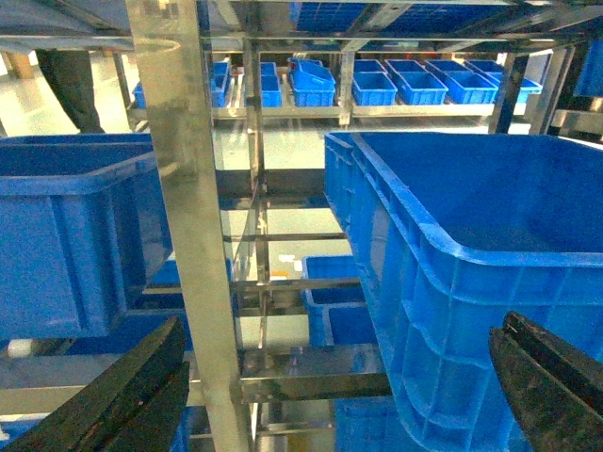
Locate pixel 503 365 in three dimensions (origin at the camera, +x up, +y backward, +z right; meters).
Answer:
(-0.034, -0.099, 0.050)

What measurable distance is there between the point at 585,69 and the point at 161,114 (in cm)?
112.8

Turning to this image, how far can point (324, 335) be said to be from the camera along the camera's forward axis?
799mm

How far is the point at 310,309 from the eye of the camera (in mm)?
972

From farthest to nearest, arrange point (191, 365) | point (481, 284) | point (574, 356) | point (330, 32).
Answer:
point (330, 32)
point (191, 365)
point (481, 284)
point (574, 356)

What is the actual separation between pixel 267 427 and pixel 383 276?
60.5cm

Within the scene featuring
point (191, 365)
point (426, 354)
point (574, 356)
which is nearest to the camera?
point (574, 356)

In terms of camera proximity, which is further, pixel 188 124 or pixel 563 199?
pixel 563 199

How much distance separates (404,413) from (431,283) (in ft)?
0.395

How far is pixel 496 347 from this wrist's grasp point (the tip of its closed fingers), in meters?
0.043

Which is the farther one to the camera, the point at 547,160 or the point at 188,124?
the point at 547,160

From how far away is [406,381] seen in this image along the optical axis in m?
0.292

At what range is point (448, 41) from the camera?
0.798m

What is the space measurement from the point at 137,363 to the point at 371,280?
397 millimetres

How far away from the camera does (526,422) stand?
0.090 metres

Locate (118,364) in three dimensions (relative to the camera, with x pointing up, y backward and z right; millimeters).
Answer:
(-27, -80, -40)

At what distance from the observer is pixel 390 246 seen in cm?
34.6

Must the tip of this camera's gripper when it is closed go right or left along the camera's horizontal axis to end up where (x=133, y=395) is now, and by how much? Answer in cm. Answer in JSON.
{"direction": "left", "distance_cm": 4.4}

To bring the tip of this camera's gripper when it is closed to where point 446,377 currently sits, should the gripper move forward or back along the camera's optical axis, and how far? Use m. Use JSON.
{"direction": "forward", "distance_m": 0.150}

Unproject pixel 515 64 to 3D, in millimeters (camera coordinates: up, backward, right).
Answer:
(427, -939, 509)

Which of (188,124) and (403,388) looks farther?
(403,388)

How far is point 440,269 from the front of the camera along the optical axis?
230 millimetres

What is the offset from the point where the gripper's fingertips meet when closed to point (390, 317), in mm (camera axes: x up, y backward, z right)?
(-54, -255, 66)

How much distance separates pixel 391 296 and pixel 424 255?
0.109 meters

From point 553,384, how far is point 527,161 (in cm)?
63.6

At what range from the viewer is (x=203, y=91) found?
9.12 inches

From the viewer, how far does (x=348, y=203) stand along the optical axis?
24.43 inches
